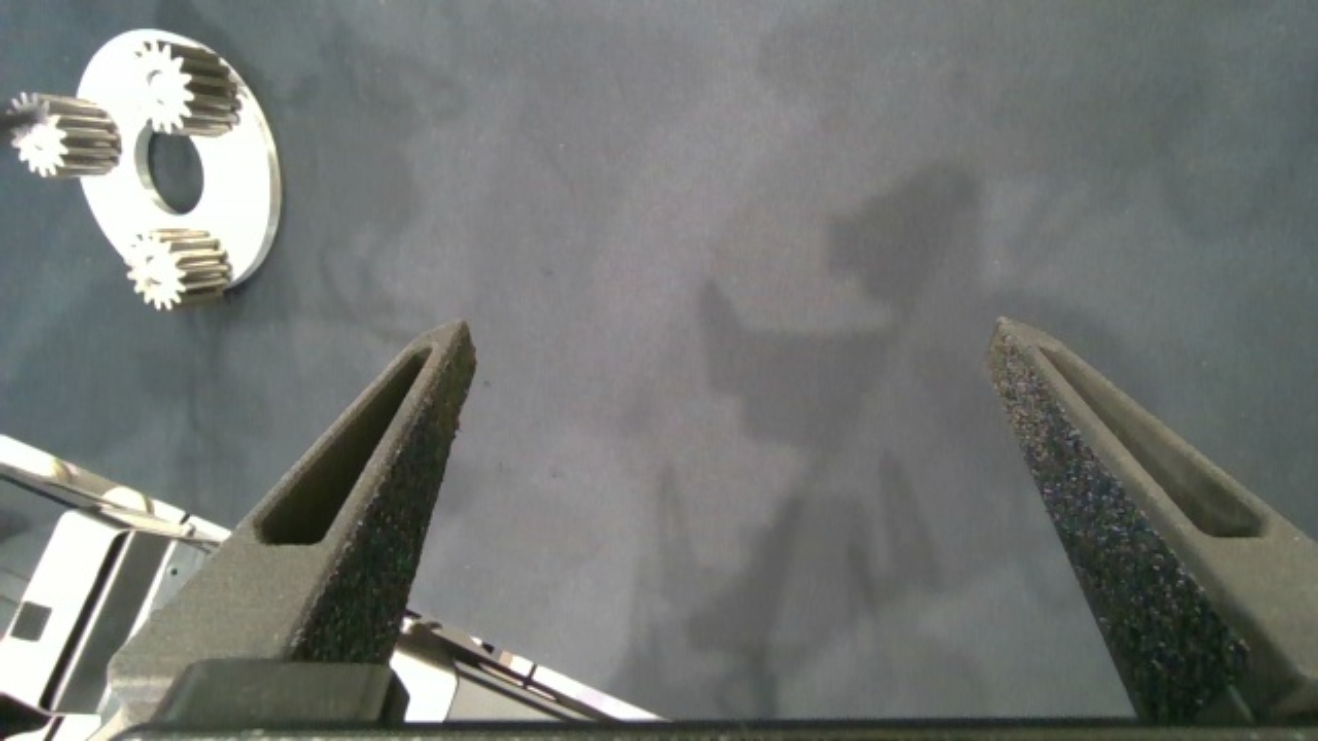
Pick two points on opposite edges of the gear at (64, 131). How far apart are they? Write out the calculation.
Real size ~ 4.0 cm
Edges: (64, 97), (64, 175)
Size in the image = 175 - 97 = 78 px
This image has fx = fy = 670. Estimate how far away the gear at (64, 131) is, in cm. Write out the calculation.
Distance = focal length * real size / size in the image = 670 * 4.0 / 78 = 34.4 cm
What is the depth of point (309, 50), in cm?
33.2
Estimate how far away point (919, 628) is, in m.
0.309
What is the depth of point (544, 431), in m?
0.344
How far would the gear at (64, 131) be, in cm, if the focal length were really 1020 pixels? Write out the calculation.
Distance = focal length * real size / size in the image = 1020 * 4.0 / 78 = 52.3 cm
